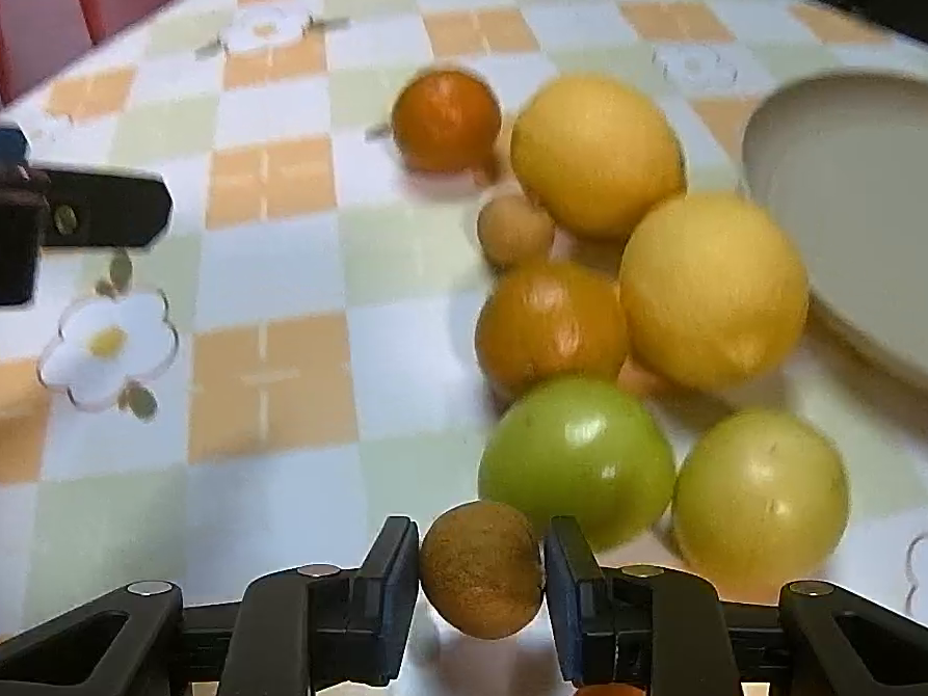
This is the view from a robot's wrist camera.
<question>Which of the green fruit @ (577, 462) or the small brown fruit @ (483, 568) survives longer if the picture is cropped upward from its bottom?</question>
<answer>the green fruit</answer>
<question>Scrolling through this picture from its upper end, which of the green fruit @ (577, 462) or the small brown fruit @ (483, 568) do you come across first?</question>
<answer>the green fruit</answer>
